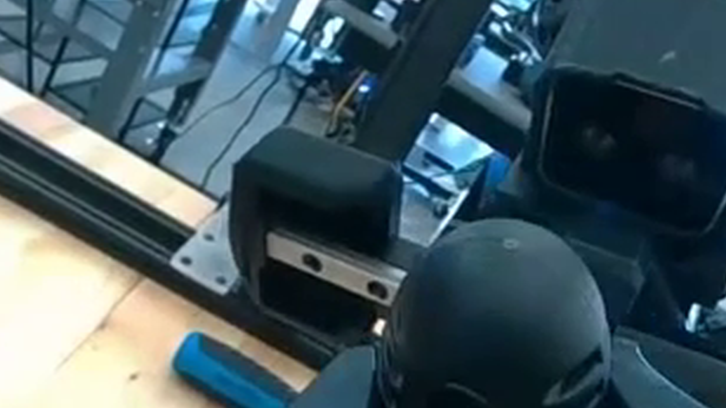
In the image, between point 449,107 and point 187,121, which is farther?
point 187,121

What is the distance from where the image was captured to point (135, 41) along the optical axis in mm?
2058

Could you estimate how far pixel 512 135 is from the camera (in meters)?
1.064

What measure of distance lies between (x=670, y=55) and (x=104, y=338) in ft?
1.483

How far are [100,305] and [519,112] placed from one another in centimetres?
71.3

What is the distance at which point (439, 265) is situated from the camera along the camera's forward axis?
0.085 m

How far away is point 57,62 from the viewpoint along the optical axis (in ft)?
8.085

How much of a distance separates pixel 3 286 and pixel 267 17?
3047 mm

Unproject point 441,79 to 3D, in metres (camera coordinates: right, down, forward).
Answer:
(0.057, -0.087, 0.544)

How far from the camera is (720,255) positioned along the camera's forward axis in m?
0.178

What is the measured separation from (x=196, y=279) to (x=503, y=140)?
0.588m

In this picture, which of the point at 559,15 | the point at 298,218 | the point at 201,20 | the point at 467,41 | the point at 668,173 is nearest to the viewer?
the point at 668,173

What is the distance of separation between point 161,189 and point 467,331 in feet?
2.256

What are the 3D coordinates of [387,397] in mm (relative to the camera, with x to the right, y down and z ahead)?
(3, 23, 90)

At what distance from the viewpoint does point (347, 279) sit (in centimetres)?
20.1

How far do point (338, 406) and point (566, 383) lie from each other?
2.5cm

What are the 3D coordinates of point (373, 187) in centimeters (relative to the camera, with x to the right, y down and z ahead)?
(0.3, -0.4, 18.8)

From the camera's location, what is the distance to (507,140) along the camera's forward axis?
106.8 centimetres

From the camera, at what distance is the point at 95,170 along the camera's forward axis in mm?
701

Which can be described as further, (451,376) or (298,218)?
(298,218)

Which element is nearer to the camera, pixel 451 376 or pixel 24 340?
pixel 451 376

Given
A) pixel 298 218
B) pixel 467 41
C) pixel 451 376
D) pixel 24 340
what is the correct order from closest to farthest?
pixel 451 376
pixel 298 218
pixel 24 340
pixel 467 41

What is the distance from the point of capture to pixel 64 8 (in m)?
2.310
